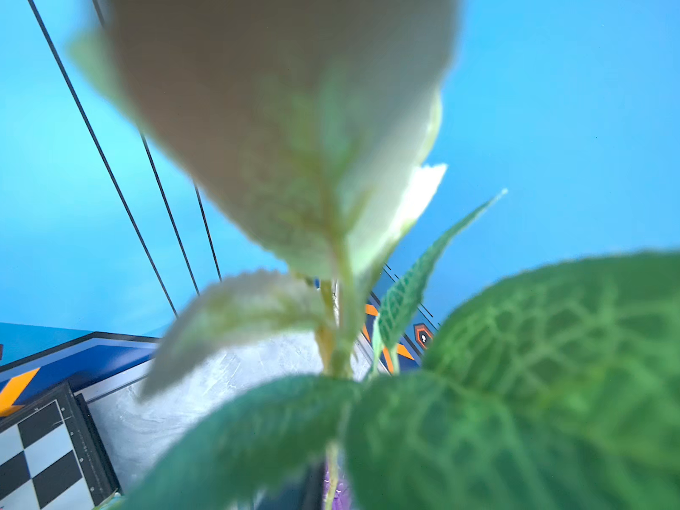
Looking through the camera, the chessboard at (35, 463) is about 31 centimeters away.
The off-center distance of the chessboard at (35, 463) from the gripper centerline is 35 centimeters to the left.
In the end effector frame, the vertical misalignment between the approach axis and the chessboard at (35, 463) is 25 centimeters down.
